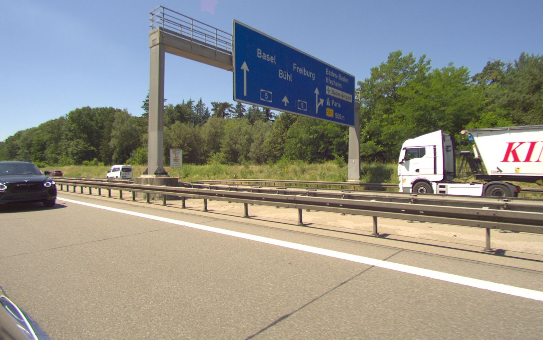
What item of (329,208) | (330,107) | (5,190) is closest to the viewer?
(329,208)

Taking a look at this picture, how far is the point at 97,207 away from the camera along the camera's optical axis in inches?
471

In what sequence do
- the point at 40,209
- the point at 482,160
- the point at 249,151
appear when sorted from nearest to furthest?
the point at 40,209
the point at 482,160
the point at 249,151

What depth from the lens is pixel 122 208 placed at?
11.7m

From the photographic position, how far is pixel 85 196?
16798mm

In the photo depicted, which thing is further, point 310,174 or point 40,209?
point 310,174

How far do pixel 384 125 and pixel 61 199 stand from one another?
31.4m

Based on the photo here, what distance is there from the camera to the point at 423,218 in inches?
221

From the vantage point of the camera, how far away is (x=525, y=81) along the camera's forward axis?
35371mm

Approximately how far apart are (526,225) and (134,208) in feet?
36.6

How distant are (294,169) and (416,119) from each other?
1421cm

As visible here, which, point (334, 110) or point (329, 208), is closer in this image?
point (329, 208)

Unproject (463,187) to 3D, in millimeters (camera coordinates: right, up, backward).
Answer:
(10137, -879, -16593)

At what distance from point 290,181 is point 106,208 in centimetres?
2229

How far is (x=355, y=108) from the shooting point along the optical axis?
28.4 metres

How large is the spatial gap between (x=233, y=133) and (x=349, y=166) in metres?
46.9

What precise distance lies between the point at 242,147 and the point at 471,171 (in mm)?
59591

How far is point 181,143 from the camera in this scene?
252ft

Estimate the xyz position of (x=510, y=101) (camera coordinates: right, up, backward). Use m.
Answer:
(26.15, 7.28, -34.09)

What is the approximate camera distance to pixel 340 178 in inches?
1187

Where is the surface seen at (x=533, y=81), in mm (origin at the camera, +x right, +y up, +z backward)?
(28007, 9213, -33242)

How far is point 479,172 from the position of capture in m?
16.1
